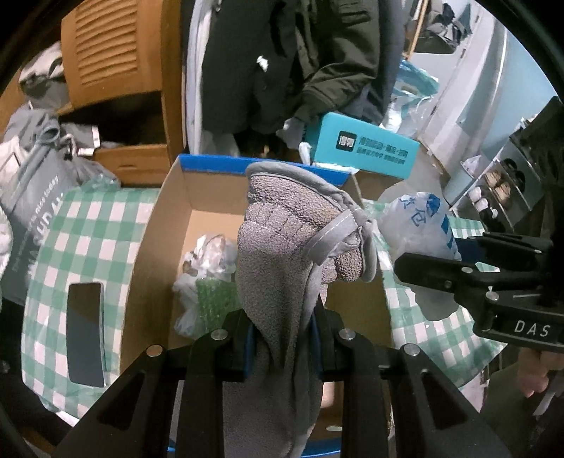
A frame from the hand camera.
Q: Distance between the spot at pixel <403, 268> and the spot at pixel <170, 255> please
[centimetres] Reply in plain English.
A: Roughly 24.9cm in a straight line.
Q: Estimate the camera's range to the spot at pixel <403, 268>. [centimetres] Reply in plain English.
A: About 11.5cm.
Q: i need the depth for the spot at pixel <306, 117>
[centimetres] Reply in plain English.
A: 46.6cm, roughly.
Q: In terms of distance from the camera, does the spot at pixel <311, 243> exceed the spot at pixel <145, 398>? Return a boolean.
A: true
